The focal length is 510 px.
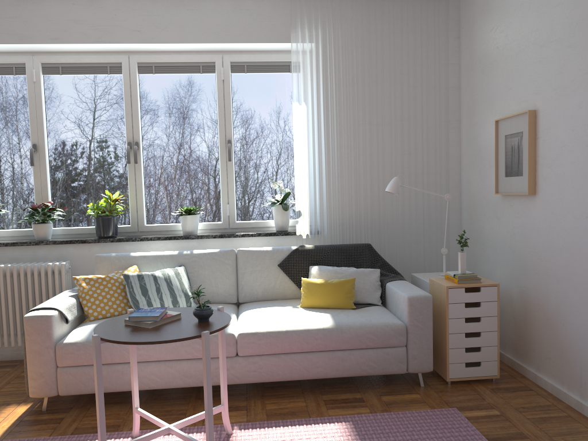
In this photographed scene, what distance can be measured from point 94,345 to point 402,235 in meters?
2.72

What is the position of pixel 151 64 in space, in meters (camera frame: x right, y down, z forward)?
(-1.18, -1.36, 4.21)

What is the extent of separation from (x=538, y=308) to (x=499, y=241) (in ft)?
2.06

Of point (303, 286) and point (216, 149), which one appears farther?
point (216, 149)

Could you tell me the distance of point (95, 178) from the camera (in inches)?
167

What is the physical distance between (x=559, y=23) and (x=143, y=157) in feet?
10.3

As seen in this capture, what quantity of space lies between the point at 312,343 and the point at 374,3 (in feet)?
8.83

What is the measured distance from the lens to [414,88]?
13.5ft

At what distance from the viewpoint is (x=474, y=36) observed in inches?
156

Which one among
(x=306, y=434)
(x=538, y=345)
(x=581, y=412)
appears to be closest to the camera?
(x=306, y=434)

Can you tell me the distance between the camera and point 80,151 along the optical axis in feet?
13.9

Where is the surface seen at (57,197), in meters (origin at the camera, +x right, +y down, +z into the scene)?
(-1.97, -0.27, 4.23)

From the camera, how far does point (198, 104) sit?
4.29 m

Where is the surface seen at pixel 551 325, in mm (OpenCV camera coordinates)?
(1555, 582, 3074)

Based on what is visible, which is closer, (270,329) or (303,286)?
(270,329)

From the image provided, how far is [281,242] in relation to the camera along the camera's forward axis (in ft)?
13.7

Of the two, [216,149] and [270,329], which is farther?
[216,149]

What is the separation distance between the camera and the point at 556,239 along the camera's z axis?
9.81ft

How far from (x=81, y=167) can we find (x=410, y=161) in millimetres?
2720

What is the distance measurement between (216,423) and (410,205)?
7.61 feet

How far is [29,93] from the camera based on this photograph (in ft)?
13.5

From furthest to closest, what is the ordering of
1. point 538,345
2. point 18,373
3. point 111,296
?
point 18,373 → point 111,296 → point 538,345

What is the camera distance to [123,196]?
4281 mm
